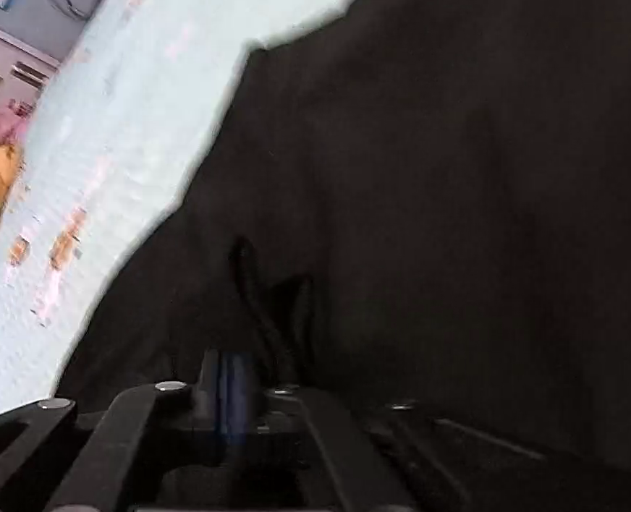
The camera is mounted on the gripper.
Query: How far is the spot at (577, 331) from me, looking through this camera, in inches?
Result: That's 3.8 inches.
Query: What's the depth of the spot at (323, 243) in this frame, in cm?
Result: Somewhere near 16.3 centimeters.
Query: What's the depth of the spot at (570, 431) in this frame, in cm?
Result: Its depth is about 9.2 centimeters.
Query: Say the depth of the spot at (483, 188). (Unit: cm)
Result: The depth is 12.3 centimeters.
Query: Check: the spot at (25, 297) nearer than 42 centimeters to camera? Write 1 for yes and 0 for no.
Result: 0
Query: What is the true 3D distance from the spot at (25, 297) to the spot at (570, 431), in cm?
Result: They're about 62.7 centimeters apart.
